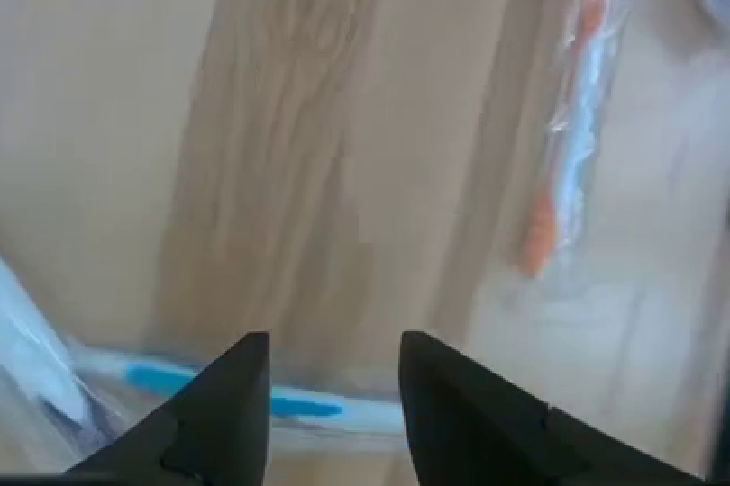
> Estimate depth: the blue toothbrush at (145, 378). In inches, please. Round it.
6 inches
> Estimate depth: the orange toothbrush at (572, 132). In inches, please. Round it.
8 inches
> What lateral offset separates the blue toothbrush at (145, 378) from the gripper's fingertips, in inches? Round it.
Left: 2 inches
